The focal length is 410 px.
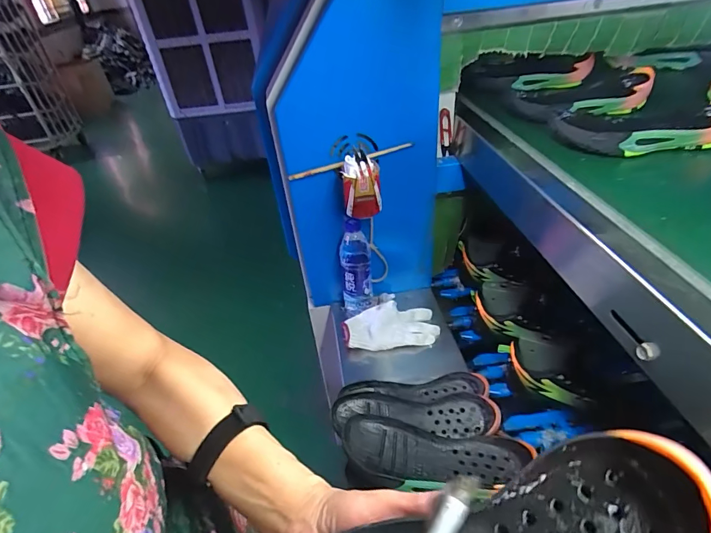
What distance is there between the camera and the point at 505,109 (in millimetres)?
721

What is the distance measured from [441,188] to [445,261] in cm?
22.8

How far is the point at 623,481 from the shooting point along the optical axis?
0.224 metres

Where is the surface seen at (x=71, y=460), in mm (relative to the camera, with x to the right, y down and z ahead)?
(-135, 92, 194)

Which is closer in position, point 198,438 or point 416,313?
point 198,438

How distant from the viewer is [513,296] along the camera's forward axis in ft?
2.558

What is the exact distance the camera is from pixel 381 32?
0.709 m

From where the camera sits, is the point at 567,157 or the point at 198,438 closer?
the point at 198,438

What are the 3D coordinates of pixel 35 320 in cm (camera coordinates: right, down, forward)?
(-17.1, 2.9, 21.8)

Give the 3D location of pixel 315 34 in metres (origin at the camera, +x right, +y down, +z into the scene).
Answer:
(-0.081, -0.477, 0.838)

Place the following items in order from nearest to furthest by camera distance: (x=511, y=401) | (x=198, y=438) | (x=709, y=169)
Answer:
1. (x=198, y=438)
2. (x=709, y=169)
3. (x=511, y=401)

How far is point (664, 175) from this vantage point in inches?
23.53

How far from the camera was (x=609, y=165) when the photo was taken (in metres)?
0.578

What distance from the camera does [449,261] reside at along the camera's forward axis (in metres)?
0.990

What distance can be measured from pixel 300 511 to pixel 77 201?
269 mm

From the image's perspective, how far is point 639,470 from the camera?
22.2 centimetres

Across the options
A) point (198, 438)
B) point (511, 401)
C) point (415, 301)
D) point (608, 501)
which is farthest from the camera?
point (415, 301)

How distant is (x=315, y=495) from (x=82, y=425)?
174mm

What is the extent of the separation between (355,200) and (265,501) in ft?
1.640

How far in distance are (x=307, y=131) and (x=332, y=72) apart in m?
0.225

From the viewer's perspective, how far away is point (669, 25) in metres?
0.707

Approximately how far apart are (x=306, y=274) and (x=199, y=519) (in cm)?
61.3

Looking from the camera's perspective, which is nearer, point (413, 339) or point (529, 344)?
point (529, 344)
